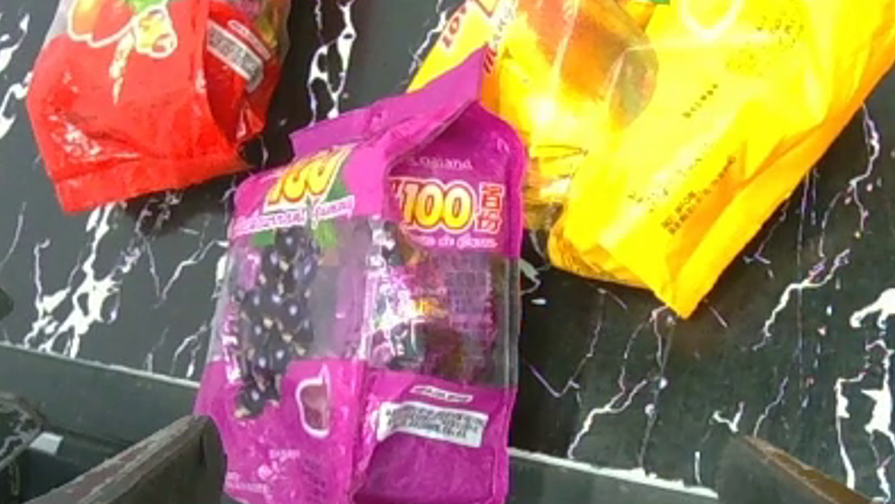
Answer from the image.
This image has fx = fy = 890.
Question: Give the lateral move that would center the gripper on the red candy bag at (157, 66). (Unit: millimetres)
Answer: left: 153 mm

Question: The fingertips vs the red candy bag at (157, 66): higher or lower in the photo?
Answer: lower

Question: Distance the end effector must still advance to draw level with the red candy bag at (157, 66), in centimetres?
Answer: about 30.9 cm

